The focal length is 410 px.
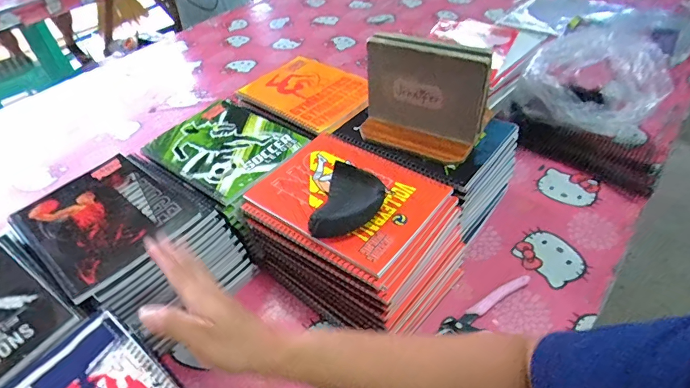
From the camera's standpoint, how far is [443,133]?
530mm

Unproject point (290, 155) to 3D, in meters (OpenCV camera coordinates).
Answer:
(-0.072, -0.050, 0.543)

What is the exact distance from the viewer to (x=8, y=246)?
0.469 meters

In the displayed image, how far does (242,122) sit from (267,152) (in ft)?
0.298

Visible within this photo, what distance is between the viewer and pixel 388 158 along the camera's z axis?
0.519 meters

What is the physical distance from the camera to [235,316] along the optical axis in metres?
0.327

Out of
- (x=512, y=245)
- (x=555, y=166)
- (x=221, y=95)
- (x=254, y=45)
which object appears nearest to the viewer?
(x=512, y=245)

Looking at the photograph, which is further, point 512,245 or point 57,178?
point 57,178

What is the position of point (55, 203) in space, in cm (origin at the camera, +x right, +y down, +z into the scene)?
(-35.8, 1.2, 51.0)

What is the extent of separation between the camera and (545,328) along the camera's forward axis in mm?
462

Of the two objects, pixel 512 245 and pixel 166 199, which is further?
pixel 512 245

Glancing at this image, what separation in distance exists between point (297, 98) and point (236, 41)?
0.581 m

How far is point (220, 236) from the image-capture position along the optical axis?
489mm

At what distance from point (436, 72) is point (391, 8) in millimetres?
823

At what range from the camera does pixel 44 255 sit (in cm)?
44.5

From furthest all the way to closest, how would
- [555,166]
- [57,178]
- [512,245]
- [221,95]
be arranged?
[221,95] → [57,178] → [555,166] → [512,245]

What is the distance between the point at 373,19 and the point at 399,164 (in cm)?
77.9

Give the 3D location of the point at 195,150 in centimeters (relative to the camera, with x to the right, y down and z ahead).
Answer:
(-20.7, -6.0, 57.1)

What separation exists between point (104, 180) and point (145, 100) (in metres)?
0.456

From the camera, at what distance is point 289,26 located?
1.166 m

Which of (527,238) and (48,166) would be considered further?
(48,166)

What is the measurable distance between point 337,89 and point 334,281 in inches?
13.28

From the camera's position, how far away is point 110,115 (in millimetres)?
901
